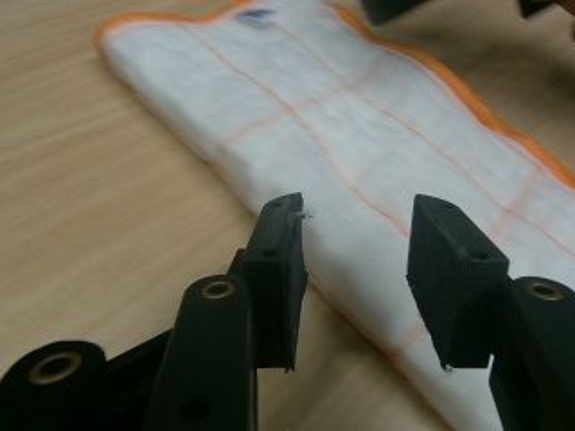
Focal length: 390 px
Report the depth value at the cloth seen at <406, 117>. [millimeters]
I'd estimate 171 millimeters.
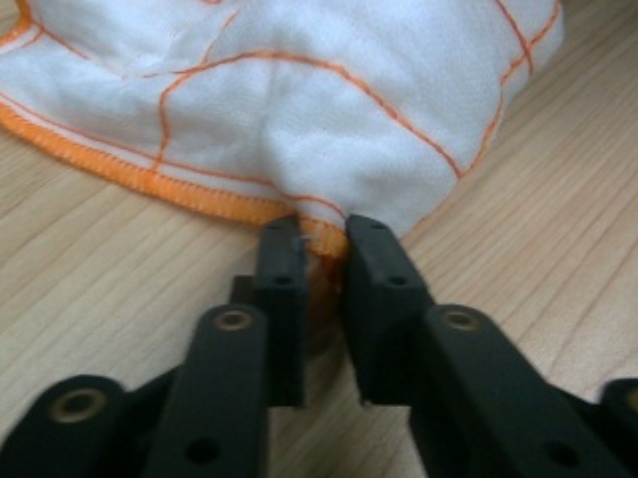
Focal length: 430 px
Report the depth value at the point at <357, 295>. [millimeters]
I'd estimate 82 millimeters.
